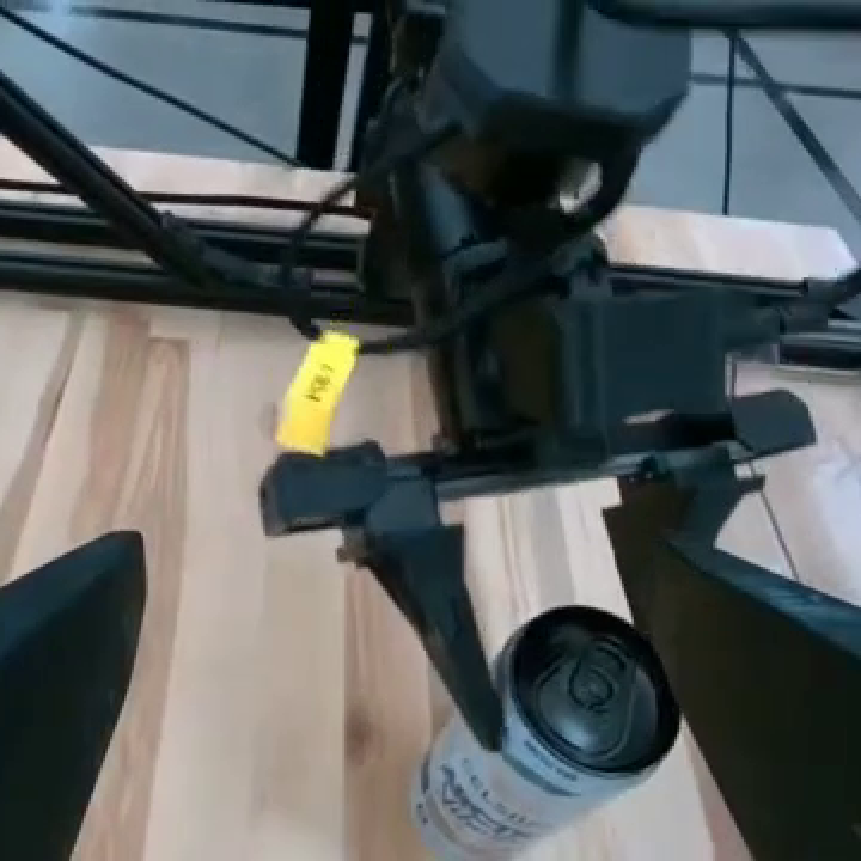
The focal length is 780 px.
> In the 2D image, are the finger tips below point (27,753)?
No.
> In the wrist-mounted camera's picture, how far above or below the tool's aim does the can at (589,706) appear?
10.3 centimetres down.
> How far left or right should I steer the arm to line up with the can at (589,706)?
6.8 centimetres right.
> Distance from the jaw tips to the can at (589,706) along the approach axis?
9.4 centimetres.
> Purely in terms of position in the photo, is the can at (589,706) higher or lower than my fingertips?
Lower.
